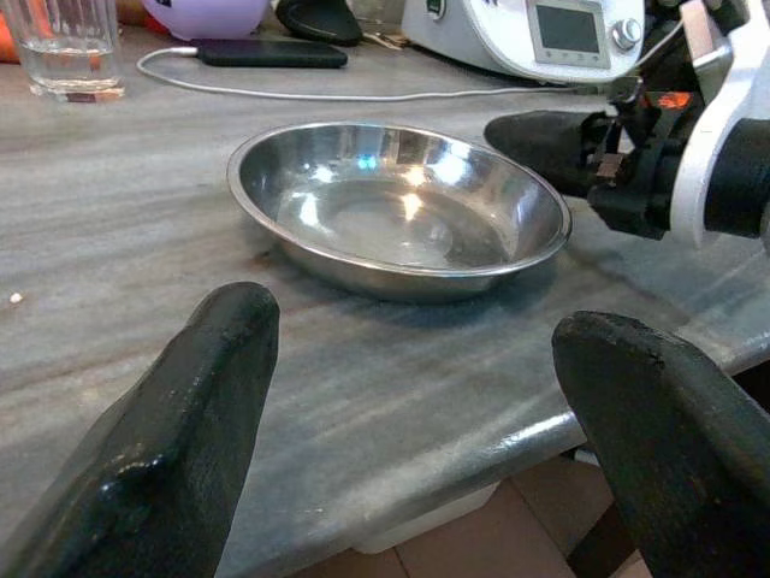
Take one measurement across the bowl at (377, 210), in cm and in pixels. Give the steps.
Actual span ≈ 13.3 cm
Endpoints: (233, 195), (569, 232)
Apparent span = sqrt((569 - 233)^2 + (232 - 195)^2) = 338 px
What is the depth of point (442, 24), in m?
0.582
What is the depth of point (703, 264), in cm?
25.2
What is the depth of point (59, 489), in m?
0.054
